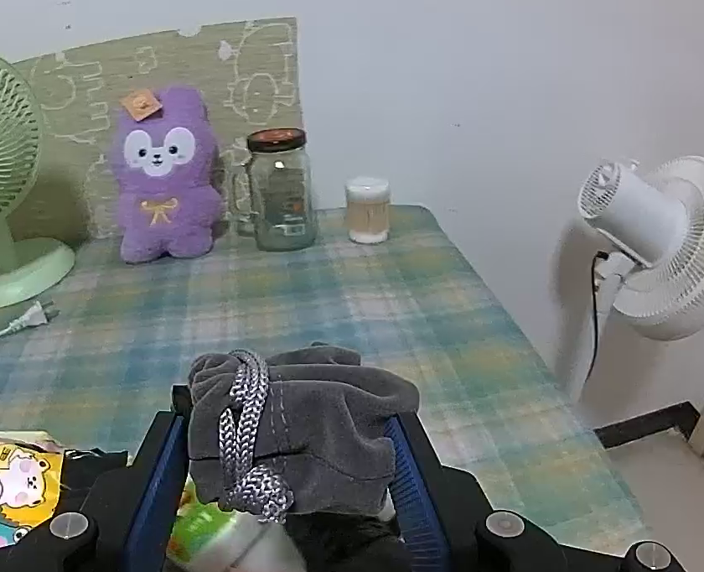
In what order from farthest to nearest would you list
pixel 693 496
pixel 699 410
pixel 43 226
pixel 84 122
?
pixel 699 410 → pixel 693 496 → pixel 43 226 → pixel 84 122

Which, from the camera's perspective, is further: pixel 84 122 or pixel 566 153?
pixel 566 153

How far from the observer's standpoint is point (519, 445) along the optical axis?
354 millimetres

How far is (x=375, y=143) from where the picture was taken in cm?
72.1

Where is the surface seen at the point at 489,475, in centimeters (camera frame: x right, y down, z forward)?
(9.8, 13.0, 33.3)

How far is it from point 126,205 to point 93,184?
11.8cm

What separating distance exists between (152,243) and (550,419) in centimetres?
49.1

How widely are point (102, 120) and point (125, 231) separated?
17.0cm

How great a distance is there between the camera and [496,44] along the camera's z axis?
677 millimetres

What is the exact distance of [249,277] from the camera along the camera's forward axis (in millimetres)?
584

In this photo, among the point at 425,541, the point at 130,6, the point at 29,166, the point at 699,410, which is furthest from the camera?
the point at 699,410

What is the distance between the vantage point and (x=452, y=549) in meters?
0.075

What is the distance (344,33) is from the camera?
25.07 inches

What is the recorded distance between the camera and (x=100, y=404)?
0.395 meters

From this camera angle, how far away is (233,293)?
55.1 centimetres

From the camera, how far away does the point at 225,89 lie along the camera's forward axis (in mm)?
643

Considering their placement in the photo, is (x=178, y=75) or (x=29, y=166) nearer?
(x=29, y=166)

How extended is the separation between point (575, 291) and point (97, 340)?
81.9cm

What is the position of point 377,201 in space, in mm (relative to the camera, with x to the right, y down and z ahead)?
(32, -103, 629)

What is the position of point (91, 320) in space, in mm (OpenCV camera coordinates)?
(-279, 37, 506)

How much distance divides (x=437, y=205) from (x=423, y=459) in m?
0.712

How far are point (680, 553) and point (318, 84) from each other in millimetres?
1264
